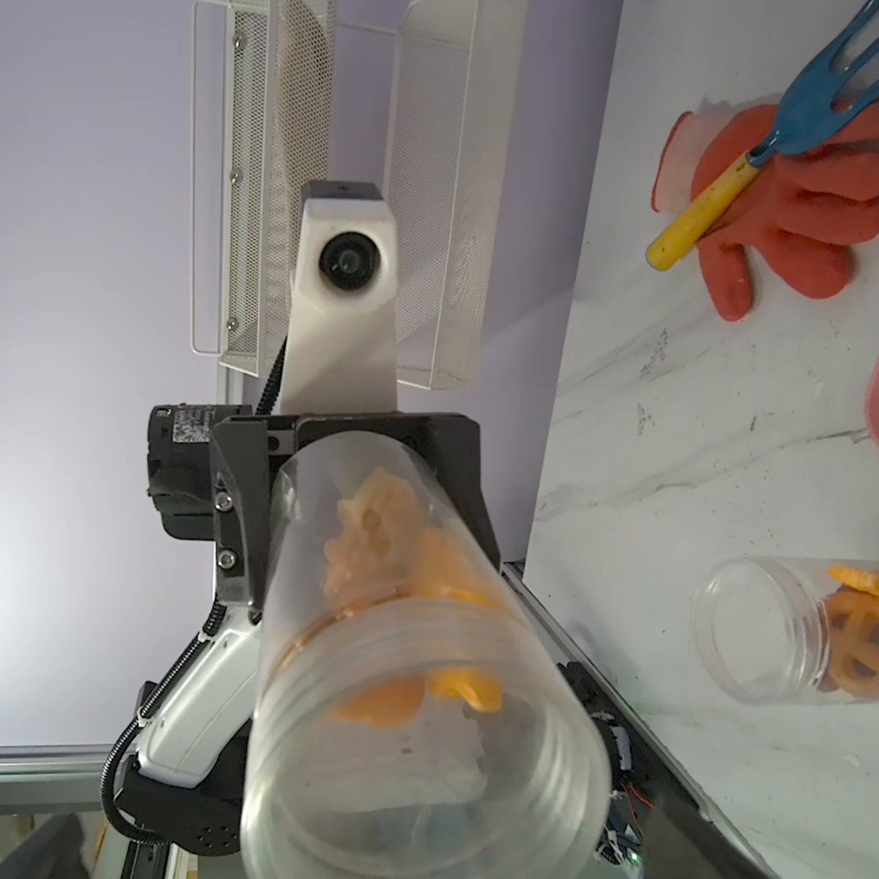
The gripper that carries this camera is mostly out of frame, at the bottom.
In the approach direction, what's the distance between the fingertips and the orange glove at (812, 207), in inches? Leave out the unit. 13.3
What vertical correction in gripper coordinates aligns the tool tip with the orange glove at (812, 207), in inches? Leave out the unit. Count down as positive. -3.2
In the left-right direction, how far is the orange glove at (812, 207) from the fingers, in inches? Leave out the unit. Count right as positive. +10.9
